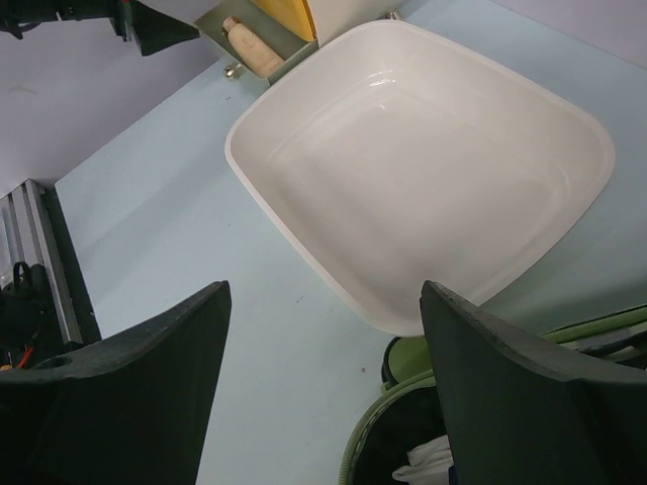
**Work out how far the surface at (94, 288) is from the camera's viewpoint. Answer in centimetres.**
About 54.5 centimeters

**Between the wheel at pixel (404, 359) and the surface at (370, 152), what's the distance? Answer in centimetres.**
About 27.7 centimeters

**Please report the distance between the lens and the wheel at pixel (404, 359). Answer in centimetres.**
About 32.8 centimeters

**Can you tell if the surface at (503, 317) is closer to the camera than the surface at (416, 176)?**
Yes

